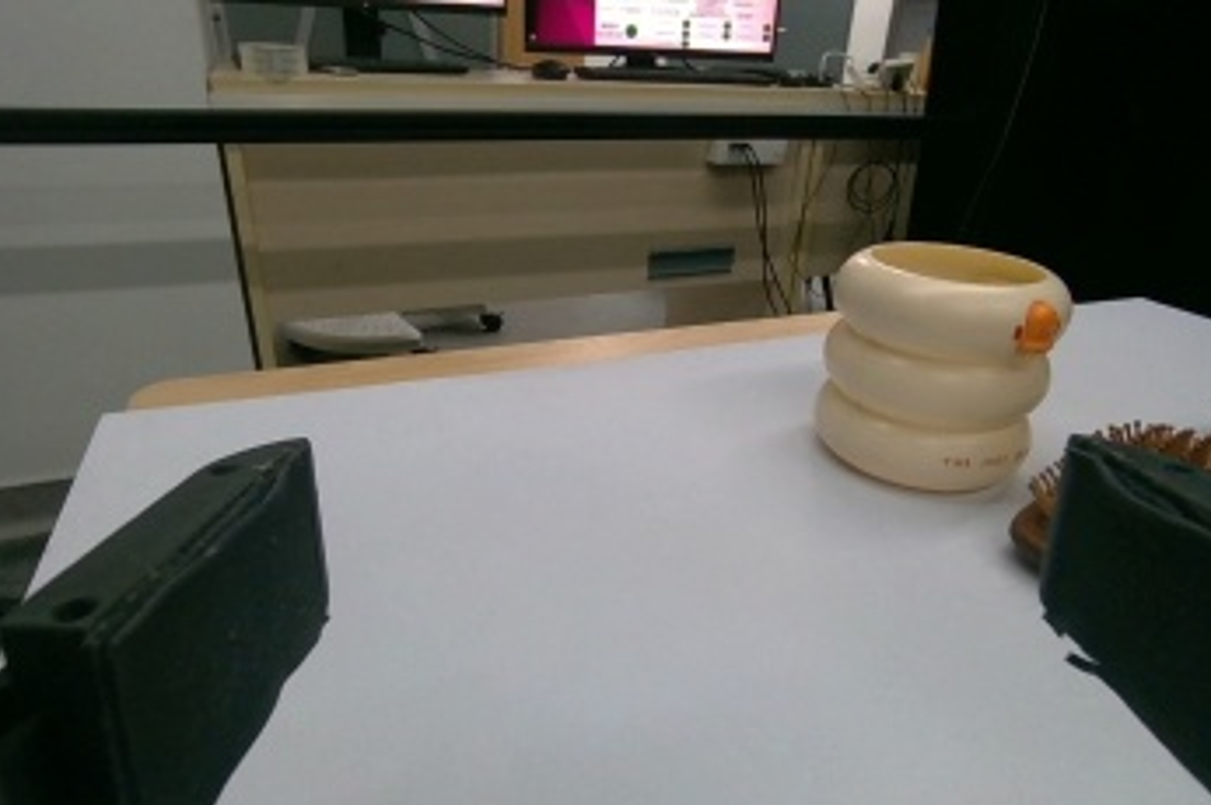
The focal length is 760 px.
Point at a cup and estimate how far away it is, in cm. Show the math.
Position in the image: (939, 365)
Endpoints: (823, 349), (1048, 385)
Apparent size = sqrt((1048 - 823)^2 + (385 - 349)^2) = 228 px
Physical size: about 10.4 cm
Distance = focal length * physical size / apparent size = 760 * 10.4 / 228 = 34.7 cm
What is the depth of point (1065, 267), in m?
1.55
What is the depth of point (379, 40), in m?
1.70
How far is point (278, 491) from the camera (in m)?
0.08
